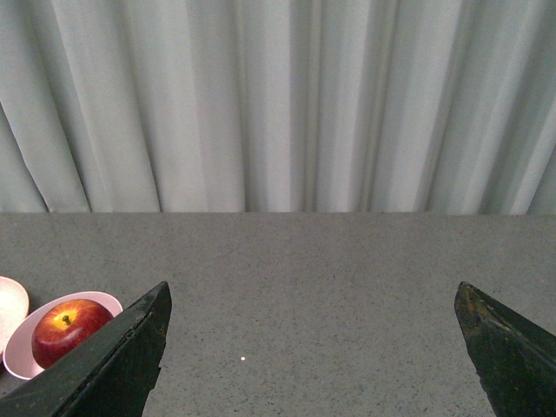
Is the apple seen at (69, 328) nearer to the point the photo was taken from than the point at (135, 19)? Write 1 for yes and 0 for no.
1
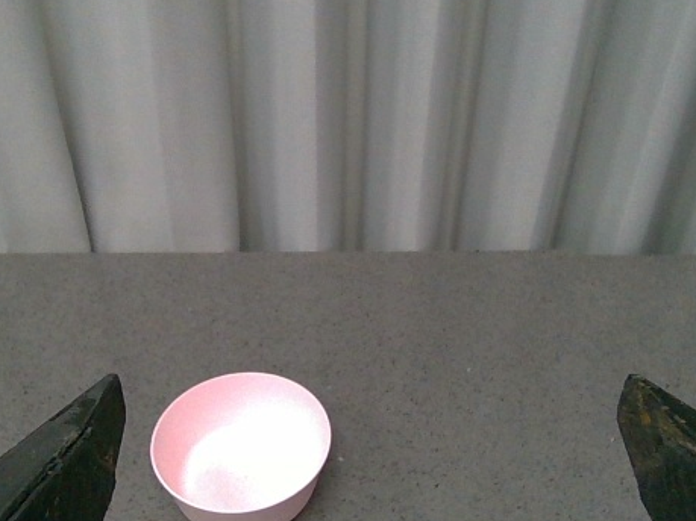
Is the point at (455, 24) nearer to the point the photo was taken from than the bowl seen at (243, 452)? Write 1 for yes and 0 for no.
0
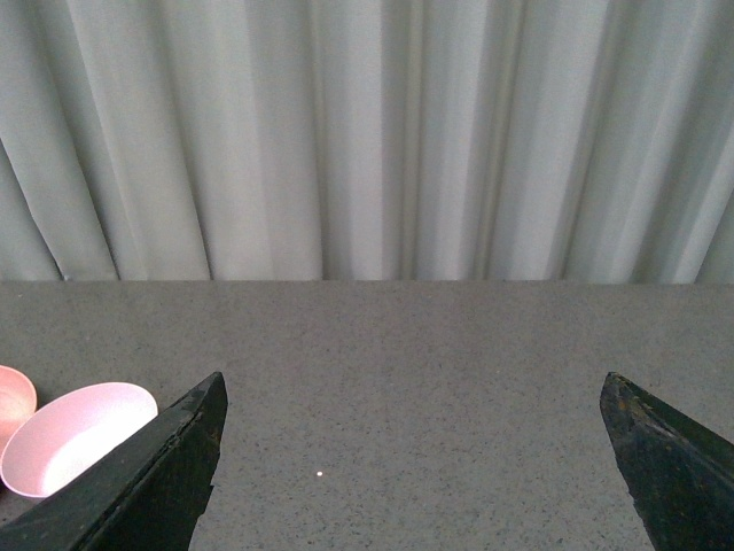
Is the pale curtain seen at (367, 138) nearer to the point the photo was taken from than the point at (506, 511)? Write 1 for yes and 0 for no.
0
